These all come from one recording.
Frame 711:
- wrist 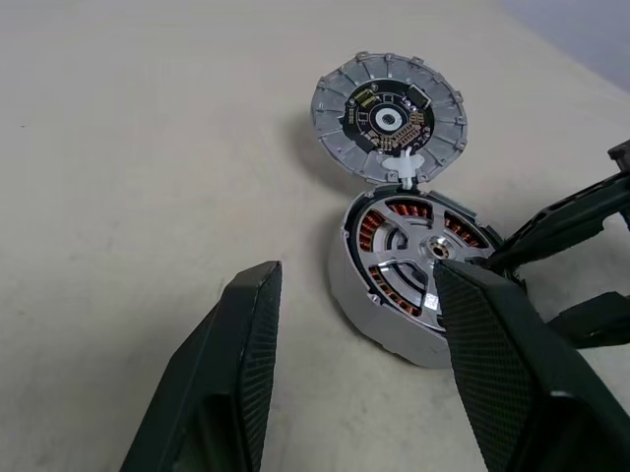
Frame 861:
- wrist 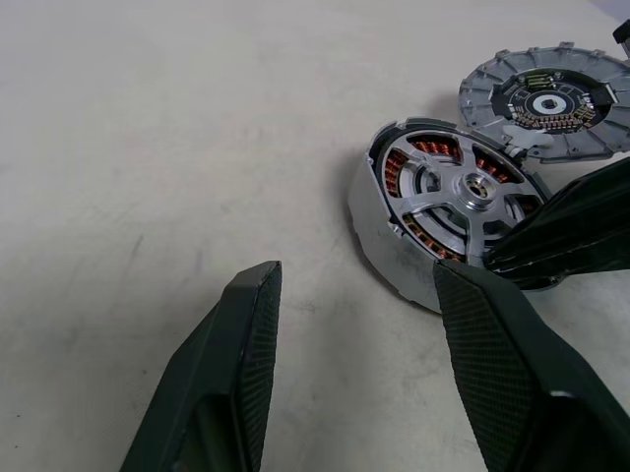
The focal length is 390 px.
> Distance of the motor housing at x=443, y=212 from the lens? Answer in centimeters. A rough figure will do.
About 15 centimeters from the camera.
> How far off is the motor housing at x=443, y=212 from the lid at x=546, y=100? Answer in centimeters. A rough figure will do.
Around 10 centimeters, point to point.
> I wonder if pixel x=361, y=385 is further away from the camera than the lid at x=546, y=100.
no
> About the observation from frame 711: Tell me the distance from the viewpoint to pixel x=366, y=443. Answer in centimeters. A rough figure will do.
I'd say 14 centimeters.
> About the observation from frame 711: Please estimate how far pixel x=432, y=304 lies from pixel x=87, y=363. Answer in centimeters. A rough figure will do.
Close to 13 centimeters.
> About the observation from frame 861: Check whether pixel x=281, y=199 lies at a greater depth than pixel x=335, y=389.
yes
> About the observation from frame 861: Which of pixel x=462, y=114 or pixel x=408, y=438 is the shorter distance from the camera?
pixel x=408, y=438
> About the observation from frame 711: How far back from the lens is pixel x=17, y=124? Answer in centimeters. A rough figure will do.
Pixel x=17, y=124 sits about 18 centimeters away.
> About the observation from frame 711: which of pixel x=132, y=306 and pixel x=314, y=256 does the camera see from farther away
Pixel x=314, y=256 is further.
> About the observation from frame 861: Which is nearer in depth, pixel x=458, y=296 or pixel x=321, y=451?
The closer one is pixel x=458, y=296.
